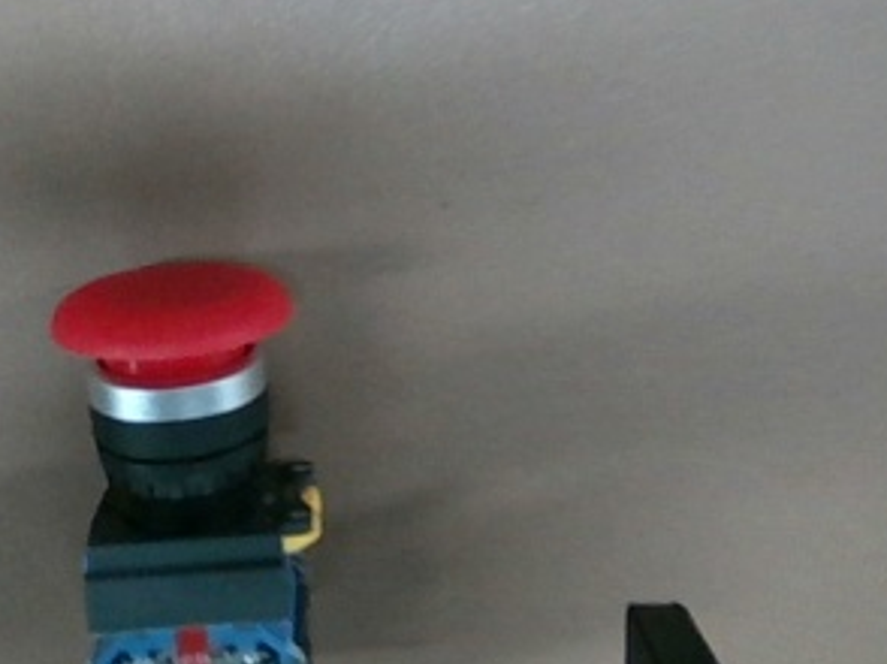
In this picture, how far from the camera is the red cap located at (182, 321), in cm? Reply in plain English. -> In camera coordinates, the red cap located at (182, 321) has a depth of 19.1 centimetres.
